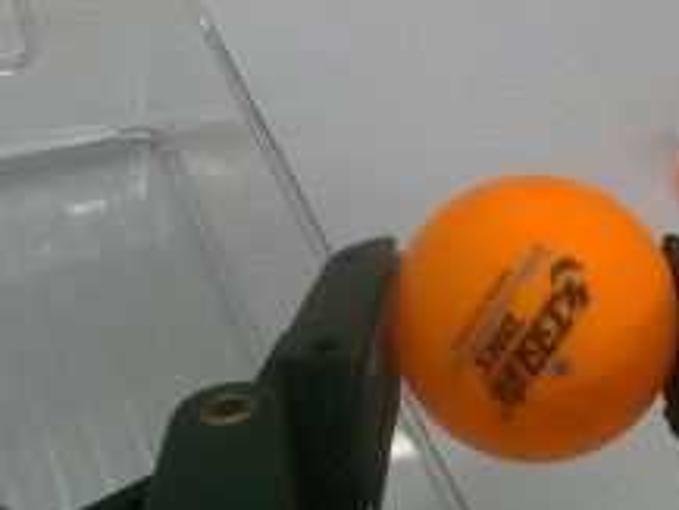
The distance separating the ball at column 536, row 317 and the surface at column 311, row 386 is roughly 0.025 m.
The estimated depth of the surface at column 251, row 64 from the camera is 0.278 m.
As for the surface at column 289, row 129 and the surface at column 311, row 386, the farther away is the surface at column 289, row 129.
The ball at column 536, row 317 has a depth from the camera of 0.067 m.
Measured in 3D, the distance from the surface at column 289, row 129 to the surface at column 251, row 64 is 0.035 m.
